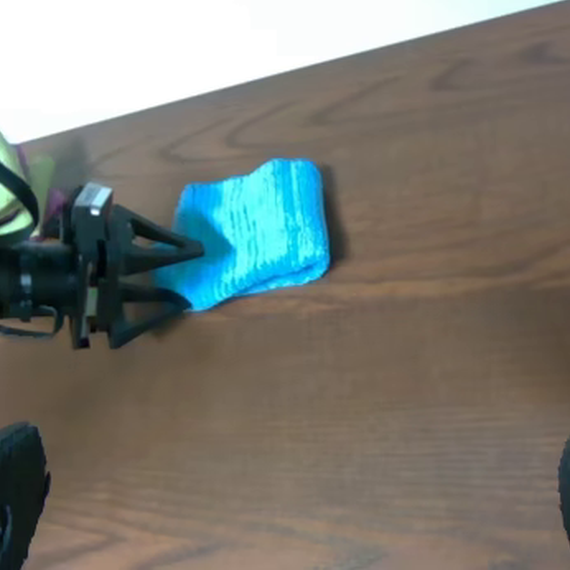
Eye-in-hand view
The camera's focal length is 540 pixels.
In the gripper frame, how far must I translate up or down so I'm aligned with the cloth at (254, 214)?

down: 8.2 centimeters

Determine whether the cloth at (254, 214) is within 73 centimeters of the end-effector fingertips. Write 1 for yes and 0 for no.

1

